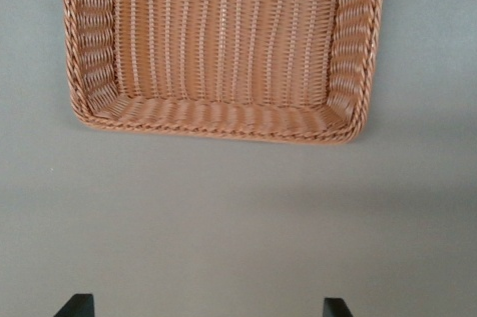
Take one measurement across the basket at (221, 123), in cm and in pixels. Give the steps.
Physical span ~ 34.5 cm
Edge pixels: (65, 35), (378, 35)
Span in the image = 378 - 65 = 313 px
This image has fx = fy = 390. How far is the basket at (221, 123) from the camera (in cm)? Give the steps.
Depth = focal length * physical span / span in the image = 390 * 34.5 / 313 = 43.0 cm
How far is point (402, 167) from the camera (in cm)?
51.5
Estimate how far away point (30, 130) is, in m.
0.52
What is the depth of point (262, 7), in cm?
46.7
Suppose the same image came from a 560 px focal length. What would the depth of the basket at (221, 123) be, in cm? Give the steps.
Depth = focal length * physical span / span in the image = 560 * 34.5 / 313 = 61.7 cm
